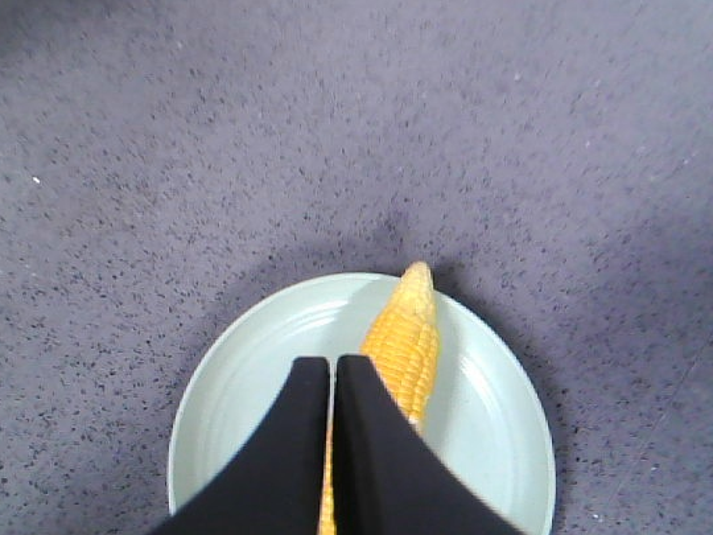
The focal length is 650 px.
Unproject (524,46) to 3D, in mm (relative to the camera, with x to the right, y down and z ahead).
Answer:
(115, -152, 449)

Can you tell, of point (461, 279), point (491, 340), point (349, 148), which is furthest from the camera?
point (349, 148)

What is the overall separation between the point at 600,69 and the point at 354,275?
0.747 ft

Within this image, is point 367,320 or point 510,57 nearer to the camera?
point 367,320

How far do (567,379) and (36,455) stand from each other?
0.981 feet

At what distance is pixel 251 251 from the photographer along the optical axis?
0.400 metres

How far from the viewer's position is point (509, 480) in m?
0.351

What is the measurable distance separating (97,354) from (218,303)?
0.075 m

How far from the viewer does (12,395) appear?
373 mm

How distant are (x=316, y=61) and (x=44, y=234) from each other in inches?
8.30

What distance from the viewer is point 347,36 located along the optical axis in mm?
451

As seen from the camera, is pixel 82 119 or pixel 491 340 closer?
pixel 491 340

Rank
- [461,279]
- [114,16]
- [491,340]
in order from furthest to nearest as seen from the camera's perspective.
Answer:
[114,16] > [461,279] > [491,340]

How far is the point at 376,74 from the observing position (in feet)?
1.448

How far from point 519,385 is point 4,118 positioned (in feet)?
1.205

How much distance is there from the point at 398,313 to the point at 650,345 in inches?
6.13

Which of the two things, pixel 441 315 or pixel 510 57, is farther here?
pixel 510 57

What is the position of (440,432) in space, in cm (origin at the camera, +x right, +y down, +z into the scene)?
(4.5, 8.9, 36.2)

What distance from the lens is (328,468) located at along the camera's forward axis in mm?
118

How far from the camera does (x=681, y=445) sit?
0.370 meters

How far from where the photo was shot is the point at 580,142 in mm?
426

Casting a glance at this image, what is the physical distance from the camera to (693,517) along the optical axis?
35.9 centimetres

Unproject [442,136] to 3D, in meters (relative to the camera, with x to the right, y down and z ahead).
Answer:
(0.056, -0.086, 0.427)
